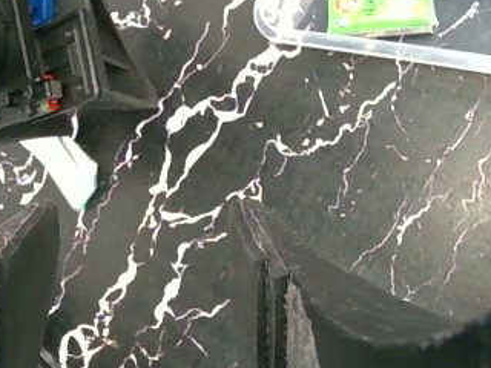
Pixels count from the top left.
Is the small green box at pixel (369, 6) right of the gripper or left of it?
Answer:
Right for the small green box.
Tool tip moves 100 mm along its heading. Still short of the small green box afterwards? Return a boolean.
Answer:
true
